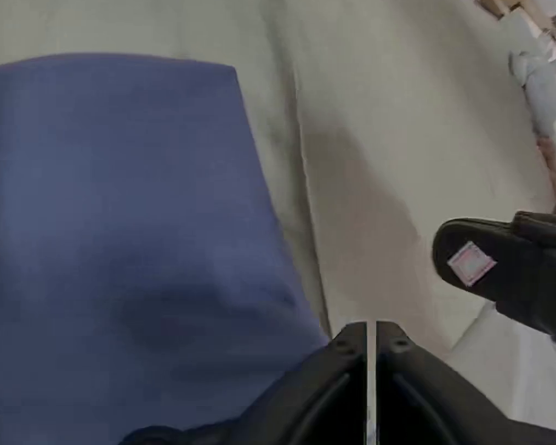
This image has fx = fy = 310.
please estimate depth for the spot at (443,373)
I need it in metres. Approximately 0.07 metres.
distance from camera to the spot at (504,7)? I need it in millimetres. Looks like 605 millimetres.
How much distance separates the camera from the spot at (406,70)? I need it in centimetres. 24 centimetres.
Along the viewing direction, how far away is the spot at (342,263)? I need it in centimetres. Approximately 17 centimetres.
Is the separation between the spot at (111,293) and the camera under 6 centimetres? No
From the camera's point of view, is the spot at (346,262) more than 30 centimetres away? No
